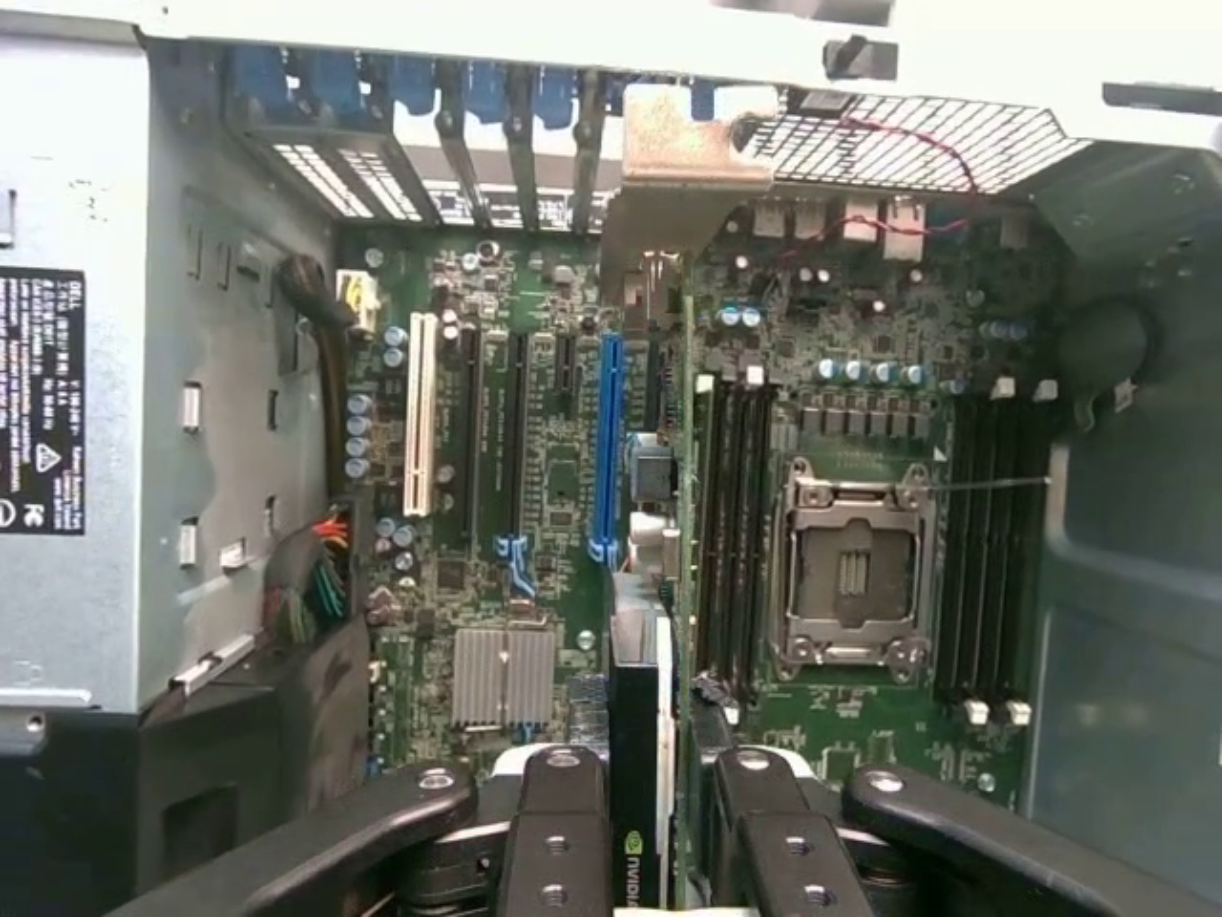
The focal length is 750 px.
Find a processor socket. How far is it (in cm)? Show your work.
Location: (850, 543)
Endpoints: (848, 663), (855, 484)
Span in pixels = √((855 − 848)² + (663 − 484)²) = 179 px
Actual span ≈ 8.2 cm
Distance = focal length × actual span ÷ span in pixels = 750 × 8.2 ÷ 179 = 34.4 cm
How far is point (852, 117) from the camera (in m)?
0.23
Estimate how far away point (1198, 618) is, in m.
0.27
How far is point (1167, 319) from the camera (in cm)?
28.4
